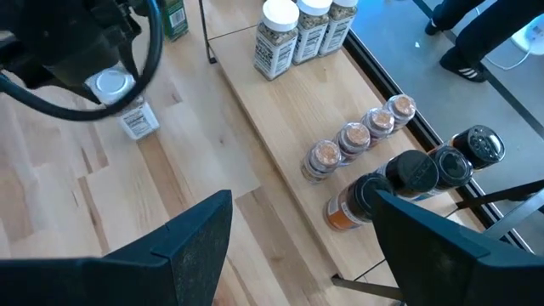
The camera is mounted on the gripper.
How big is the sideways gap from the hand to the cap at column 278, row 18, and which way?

Left by 0.4 inches

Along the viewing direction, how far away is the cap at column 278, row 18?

About 12.9 inches

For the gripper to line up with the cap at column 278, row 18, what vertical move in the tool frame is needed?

Up by 3.6 inches

